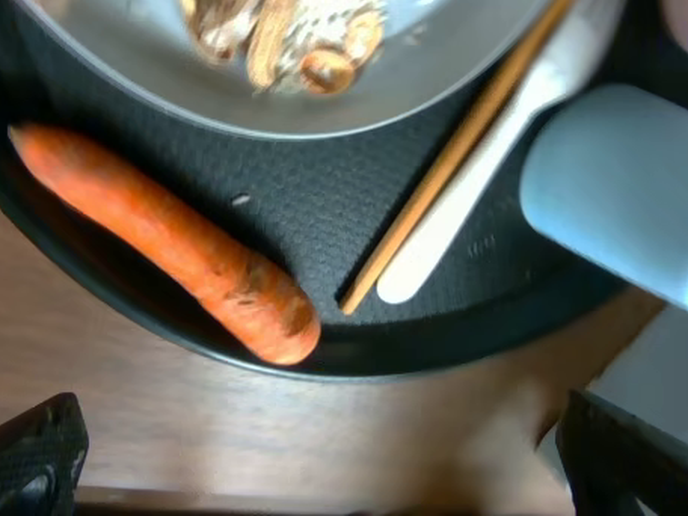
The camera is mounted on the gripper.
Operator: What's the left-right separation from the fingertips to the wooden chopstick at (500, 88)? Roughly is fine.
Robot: Right 7 centimeters
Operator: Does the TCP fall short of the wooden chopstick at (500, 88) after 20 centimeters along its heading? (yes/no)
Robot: No
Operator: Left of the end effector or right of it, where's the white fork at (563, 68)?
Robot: Right
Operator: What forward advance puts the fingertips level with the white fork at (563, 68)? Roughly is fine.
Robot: 13 centimeters
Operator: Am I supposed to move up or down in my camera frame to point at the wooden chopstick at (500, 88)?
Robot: Up
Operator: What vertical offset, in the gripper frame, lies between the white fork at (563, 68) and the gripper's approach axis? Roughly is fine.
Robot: Up 5 centimeters
